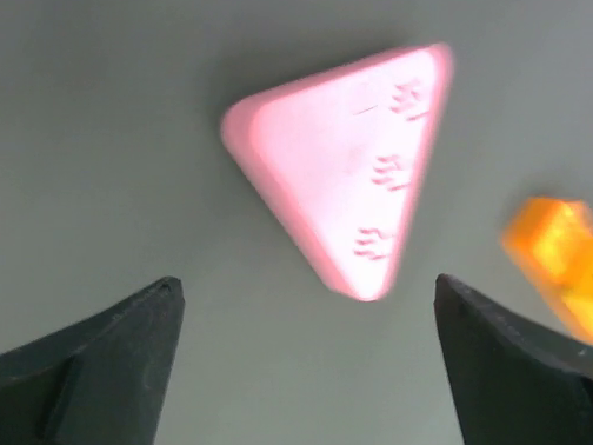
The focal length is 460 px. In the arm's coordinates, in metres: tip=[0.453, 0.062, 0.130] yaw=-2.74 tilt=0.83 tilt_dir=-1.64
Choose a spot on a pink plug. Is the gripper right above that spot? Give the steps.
Pink plug: pixel (333, 145)
Going straight down, the gripper lands at: (214, 235)
Gap right in the image ≈ 0.049 m
Gap up in the image ≈ 0.047 m
Image right, in the arm's axes = (cos(yaw), sin(yaw)) = (cos(-2.74), sin(-2.74)) = (-0.920, -0.391)
Image up, in the arm's axes = (-sin(yaw), cos(yaw)) = (0.391, -0.920)
Move = gap right · image right + gap up · image up = 0.049 · (-0.920, -0.391) + 0.047 · (0.391, -0.920) = (-0.027, -0.062) m
New position = tip + move = (0.453, 0.062) + (-0.027, -0.062) = (0.426, 0.000) m
Distance to move = √((-0.027)² + (-0.062)²) = 0.068 m
Lined up (within 0.02 m)? 0.068 ≥ 0.02, so no
